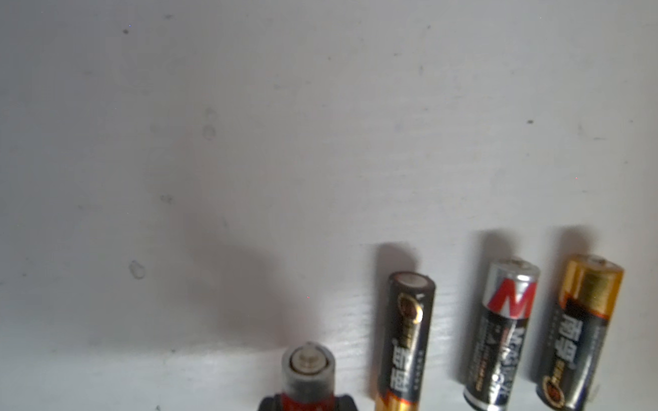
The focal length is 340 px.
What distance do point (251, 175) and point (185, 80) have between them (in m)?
0.029

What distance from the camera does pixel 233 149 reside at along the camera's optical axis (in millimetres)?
94

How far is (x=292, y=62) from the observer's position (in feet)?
0.302

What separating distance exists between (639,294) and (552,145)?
63 millimetres

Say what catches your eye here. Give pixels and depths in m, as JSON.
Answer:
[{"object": "red battery", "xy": [308, 374], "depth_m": 0.078}, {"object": "desk", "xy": [94, 186], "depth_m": 0.091}]

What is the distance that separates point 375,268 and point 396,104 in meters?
0.047

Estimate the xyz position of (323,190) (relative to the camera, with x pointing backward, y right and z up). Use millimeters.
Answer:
(-100, -2, 4)

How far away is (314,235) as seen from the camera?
10.3 cm

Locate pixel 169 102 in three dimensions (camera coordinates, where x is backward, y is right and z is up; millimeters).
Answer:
(-90, -44, 26)

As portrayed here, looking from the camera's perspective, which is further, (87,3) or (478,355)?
(478,355)

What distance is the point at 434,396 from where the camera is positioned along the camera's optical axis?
0.399ft

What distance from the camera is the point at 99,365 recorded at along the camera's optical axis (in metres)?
0.102

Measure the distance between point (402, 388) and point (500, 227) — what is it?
0.185ft

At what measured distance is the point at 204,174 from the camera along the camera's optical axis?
9.5cm

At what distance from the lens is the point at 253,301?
10.5 centimetres

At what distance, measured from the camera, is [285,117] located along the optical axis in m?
0.095

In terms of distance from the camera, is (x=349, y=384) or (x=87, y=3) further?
(x=349, y=384)
